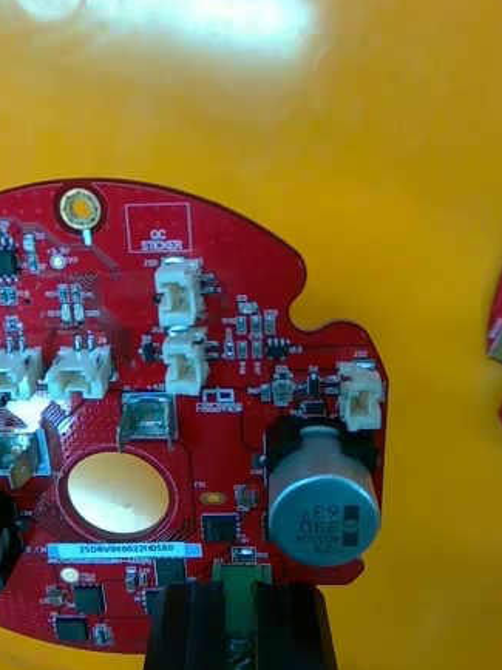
Point (471, 275) appears at a camera distance of 17 cm.
Point (303, 311) appears at a camera distance of 17 cm.
Point (495, 579) appears at a camera distance of 19 cm.
Point (442, 318) appears at a camera distance of 17 cm.
Point (238, 11) appears at a camera distance of 15 cm.
Point (348, 195) appears at a camera distance of 16 cm.
The range from the camera to point (235, 135) is 16 cm.
